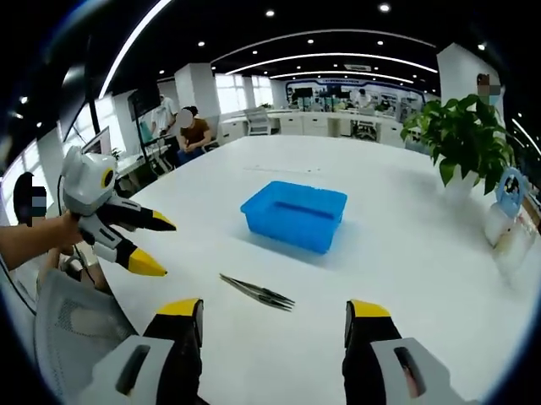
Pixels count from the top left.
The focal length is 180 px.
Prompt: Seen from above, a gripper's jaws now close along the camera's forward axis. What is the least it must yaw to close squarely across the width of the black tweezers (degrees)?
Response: around 31 deg

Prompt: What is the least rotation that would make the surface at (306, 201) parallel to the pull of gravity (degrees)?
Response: around 11 deg

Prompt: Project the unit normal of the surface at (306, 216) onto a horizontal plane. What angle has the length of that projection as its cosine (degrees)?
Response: around 87 deg

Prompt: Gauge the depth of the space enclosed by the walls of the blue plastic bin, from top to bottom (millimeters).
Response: around 48 mm

